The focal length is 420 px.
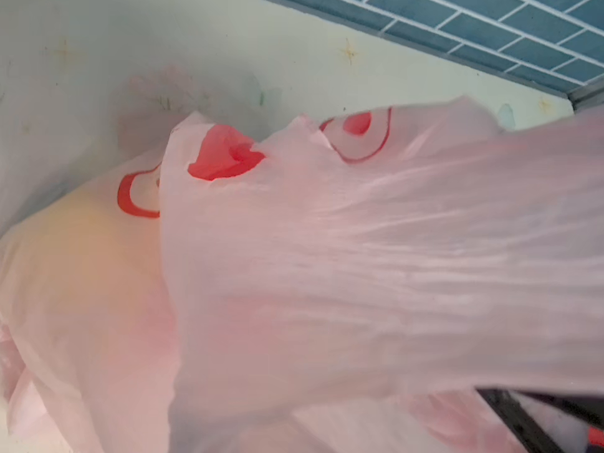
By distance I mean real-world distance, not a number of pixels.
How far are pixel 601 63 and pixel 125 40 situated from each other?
2.564 feet

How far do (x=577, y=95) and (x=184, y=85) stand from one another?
2.585 feet

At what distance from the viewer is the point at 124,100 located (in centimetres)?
34.5

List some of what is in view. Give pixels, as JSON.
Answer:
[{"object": "bag", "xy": [419, 248]}]

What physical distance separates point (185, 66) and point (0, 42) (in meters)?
0.166

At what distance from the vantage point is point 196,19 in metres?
0.409

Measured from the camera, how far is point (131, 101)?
1.144ft

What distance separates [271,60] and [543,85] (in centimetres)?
59.5

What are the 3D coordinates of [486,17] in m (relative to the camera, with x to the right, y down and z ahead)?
(0.237, -0.268, 0.634)

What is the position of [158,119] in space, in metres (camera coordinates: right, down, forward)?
(-0.132, -0.091, 0.360)

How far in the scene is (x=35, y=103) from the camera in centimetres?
29.8

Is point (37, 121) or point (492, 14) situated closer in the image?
point (37, 121)

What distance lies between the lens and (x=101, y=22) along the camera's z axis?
1.139ft

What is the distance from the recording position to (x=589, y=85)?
34.83 inches

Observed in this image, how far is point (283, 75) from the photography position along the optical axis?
46.0 cm

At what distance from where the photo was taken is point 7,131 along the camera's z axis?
28.1 centimetres
